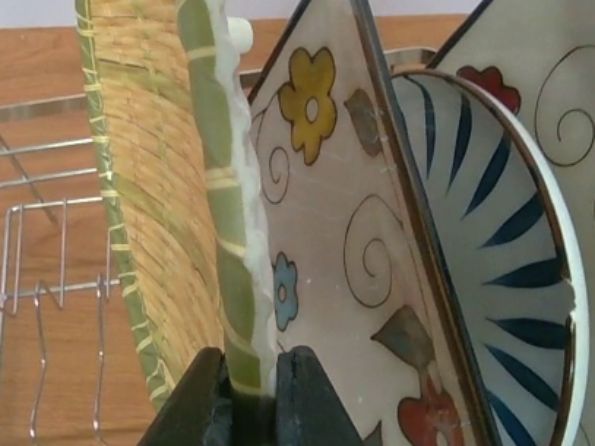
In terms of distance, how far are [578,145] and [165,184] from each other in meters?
0.155

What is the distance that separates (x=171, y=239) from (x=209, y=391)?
82 millimetres

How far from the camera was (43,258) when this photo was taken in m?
0.388

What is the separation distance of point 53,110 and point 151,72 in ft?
0.661

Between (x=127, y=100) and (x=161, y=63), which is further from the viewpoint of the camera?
(x=127, y=100)

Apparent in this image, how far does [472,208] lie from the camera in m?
0.234

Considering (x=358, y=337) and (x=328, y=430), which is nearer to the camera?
(x=328, y=430)

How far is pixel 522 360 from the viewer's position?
0.205m

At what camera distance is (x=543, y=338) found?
0.652ft

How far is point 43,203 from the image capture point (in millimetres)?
377

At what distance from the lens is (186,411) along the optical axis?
7.3 cm

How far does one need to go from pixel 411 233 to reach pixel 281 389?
8.9 cm

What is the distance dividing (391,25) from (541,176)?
12.70 inches

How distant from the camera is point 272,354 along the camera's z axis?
3.17 inches

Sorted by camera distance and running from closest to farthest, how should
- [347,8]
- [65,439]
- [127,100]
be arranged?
1. [127,100]
2. [347,8]
3. [65,439]

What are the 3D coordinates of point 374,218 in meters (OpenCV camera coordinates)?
(0.025, -0.002, 0.193)

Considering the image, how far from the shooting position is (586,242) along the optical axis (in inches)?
8.45

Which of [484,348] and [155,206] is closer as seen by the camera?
[155,206]

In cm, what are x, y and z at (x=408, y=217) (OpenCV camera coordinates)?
(3.1, -0.2, 16.2)

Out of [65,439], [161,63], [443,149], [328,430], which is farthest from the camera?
[65,439]

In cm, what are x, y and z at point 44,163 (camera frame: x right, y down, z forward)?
(-19.2, -4.5, 41.9)

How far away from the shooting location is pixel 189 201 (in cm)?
14.0

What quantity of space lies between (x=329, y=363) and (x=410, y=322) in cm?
6.1
